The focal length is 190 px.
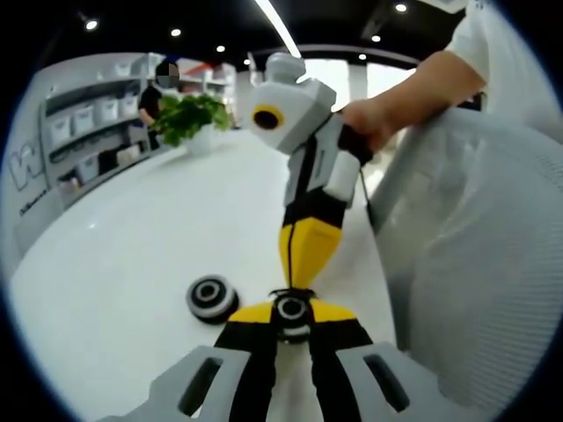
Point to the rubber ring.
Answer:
(288, 291)

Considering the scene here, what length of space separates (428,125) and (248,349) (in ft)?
0.98

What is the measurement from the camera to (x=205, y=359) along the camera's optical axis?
0.166 ft

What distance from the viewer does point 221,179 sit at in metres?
0.41

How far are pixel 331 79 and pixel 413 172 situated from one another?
515.4 centimetres

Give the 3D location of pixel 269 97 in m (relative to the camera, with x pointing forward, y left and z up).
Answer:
(0.126, 0.014, 0.094)

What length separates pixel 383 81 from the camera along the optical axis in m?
3.48

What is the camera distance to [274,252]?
0.20m

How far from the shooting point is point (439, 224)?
15.9 centimetres

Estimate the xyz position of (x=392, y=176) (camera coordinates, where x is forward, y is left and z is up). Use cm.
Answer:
(24.6, -16.0, 6.0)

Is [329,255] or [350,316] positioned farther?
[329,255]

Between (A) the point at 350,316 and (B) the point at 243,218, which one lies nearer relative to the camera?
(A) the point at 350,316

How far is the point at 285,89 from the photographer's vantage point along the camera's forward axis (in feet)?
0.39

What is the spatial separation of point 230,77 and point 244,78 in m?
0.74

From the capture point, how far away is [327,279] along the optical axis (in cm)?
16.5

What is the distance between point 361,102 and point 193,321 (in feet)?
0.86

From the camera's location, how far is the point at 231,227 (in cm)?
24.5
